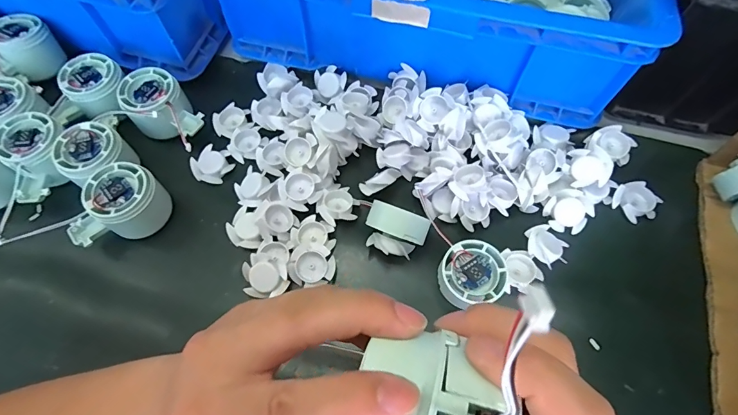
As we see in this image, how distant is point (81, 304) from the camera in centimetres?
36.6

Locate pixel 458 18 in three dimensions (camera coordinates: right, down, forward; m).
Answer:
(0.076, -0.160, 0.338)

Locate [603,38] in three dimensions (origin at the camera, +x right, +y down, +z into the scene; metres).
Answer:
(0.192, -0.138, 0.327)

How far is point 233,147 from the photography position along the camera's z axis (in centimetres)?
41.7

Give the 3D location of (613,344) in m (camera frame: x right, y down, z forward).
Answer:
(0.209, 0.117, 0.342)

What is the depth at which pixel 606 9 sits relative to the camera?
39.8cm

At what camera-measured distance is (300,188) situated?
0.387m

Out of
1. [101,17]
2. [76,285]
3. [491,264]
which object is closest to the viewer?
[491,264]

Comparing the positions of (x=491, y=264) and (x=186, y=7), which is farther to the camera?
(x=186, y=7)

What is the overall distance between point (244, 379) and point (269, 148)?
317mm

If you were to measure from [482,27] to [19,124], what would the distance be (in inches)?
17.18

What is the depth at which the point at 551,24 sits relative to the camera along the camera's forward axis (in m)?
0.329

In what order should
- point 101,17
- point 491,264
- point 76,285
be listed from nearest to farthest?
point 491,264
point 76,285
point 101,17

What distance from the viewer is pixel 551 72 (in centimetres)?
38.3

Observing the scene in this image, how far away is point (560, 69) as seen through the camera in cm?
37.9

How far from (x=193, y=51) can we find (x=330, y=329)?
426mm

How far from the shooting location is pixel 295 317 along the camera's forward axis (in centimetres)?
13.2

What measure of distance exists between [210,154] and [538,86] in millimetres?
338

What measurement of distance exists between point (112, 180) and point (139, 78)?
11.6 cm

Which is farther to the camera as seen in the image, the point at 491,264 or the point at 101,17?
the point at 101,17

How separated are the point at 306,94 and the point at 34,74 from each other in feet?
1.005

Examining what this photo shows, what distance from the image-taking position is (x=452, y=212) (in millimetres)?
375

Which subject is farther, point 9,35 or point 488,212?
point 9,35
